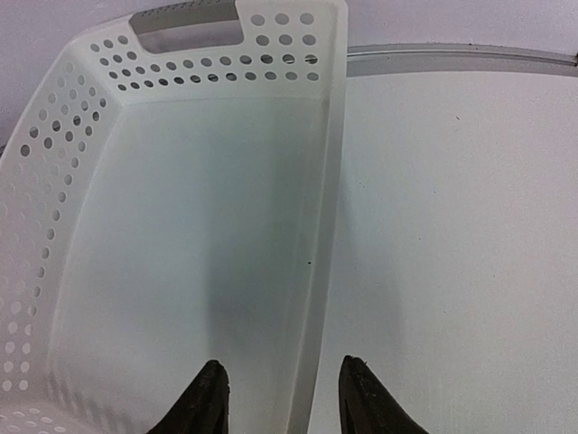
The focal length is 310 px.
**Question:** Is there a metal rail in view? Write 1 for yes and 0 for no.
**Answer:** 1

